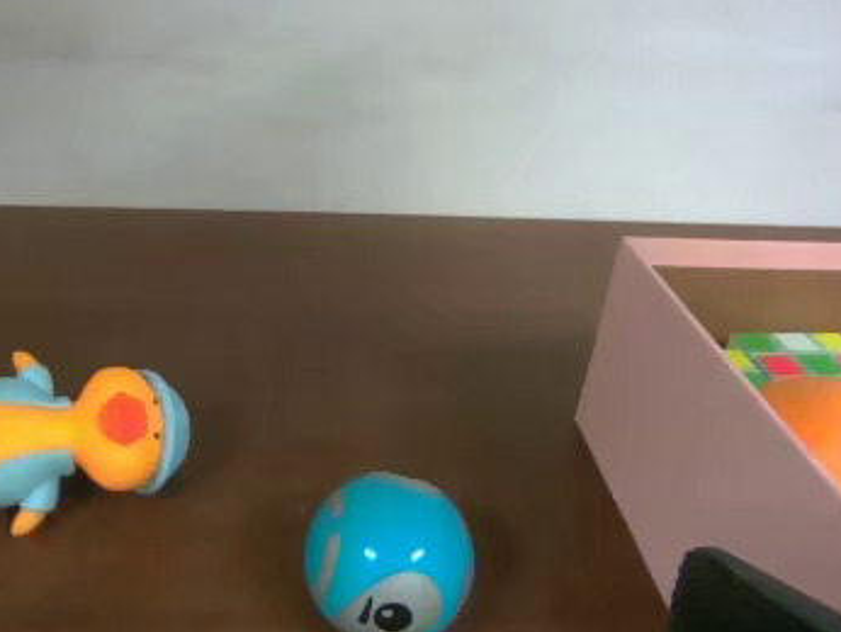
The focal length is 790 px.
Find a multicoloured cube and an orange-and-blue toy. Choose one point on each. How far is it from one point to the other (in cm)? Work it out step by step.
Multicoloured cube: at (769, 353), depth ≈ 35.3 cm
Orange-and-blue toy: at (18, 433), depth ≈ 31.2 cm
Gap across the image ≈ 32.4 cm
Depth gap = 35.3 - 31.2 = 4.1 cm
Straight-line distance = sqrt(gap across the image^2 + depth gap^2) = sqrt(32.4^2 + 4.1^2) = 32.7 cm
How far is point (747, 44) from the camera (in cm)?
56.3
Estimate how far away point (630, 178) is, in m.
0.615
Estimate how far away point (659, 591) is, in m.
0.310
